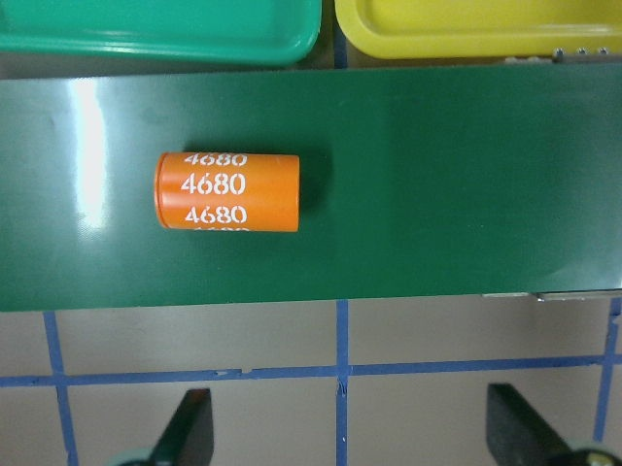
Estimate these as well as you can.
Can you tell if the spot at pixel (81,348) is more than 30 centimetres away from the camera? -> yes
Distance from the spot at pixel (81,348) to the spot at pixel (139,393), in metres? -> 0.063 metres or so.
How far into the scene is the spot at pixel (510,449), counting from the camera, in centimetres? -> 12.8 centimetres.
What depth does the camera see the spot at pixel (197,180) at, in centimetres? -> I'd estimate 25.4 centimetres.
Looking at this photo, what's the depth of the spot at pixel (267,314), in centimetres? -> Depth: 38.3 centimetres.
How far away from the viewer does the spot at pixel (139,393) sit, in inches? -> I'd estimate 15.6 inches.
